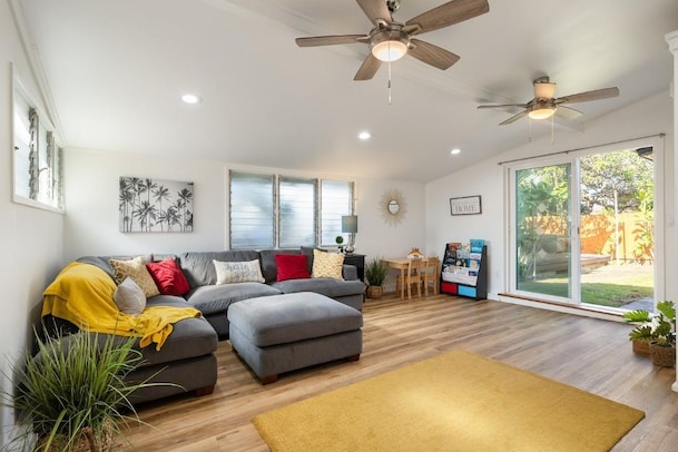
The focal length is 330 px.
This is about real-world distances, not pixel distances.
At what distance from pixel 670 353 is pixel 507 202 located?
3.00 meters

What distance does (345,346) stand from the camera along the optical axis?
111 inches

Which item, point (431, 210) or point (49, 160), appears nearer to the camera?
point (49, 160)

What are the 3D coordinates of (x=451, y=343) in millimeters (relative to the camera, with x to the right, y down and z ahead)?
(1154, 1203, 3314)

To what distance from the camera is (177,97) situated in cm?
303

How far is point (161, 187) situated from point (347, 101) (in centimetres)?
258

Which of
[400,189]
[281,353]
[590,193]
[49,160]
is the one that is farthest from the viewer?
[400,189]

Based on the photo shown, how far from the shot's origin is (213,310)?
339cm

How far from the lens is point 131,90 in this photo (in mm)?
2869

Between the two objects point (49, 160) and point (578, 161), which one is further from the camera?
point (578, 161)

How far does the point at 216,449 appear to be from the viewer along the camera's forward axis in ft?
5.79

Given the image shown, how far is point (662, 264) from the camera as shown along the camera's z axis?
3698 millimetres

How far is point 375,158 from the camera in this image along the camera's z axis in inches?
198

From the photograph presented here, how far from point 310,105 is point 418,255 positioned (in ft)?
11.2

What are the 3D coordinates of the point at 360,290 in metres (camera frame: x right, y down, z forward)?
(0.30, 0.88, 4.49)

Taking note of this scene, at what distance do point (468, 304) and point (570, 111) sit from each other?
3.00 m

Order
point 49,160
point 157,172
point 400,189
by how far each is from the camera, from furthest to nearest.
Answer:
point 400,189, point 157,172, point 49,160

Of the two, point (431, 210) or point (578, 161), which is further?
point (431, 210)

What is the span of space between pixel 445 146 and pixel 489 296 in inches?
103

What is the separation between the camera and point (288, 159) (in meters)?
4.74

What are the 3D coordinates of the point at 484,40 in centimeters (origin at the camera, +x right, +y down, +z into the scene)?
(117, -149, 260)

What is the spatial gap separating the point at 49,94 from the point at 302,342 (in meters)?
2.97

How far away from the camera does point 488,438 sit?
1799 mm
